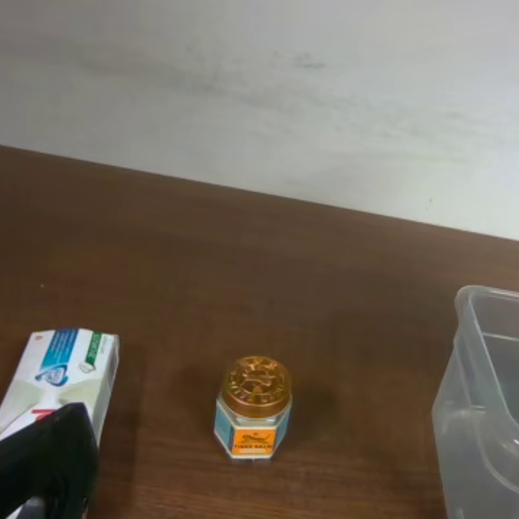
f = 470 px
If the end effector travels 5cm straight along where it's pointed, does it stop short of the small gold-lidded jar at column 255, row 395? True or false?
Answer: true
How far do I shift left or right to line up with the small gold-lidded jar at column 255, row 395?
Answer: left: 3.8cm
